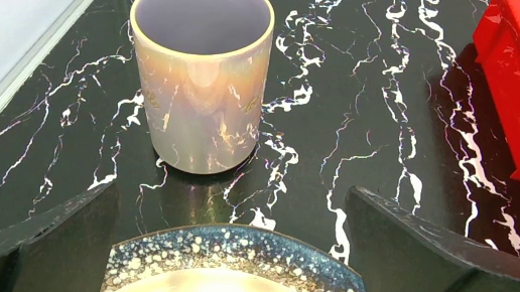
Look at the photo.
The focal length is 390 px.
If a printed copy of the photo were rotated by 180 degrees twice, where would the red bin at x=516, y=37 be, left or right? Right
Would a person facing the camera need to reach to their left to get the red bin at x=516, y=37? Yes
